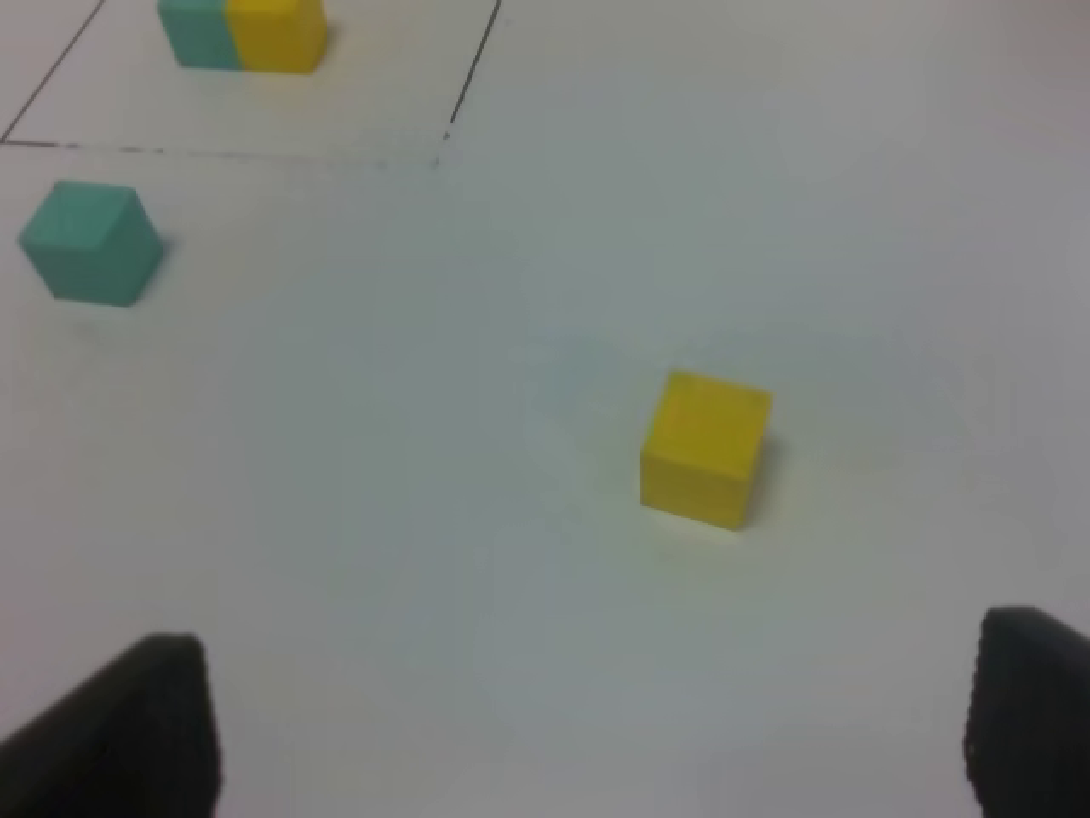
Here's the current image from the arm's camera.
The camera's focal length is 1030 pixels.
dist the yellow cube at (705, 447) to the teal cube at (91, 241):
28.2 centimeters
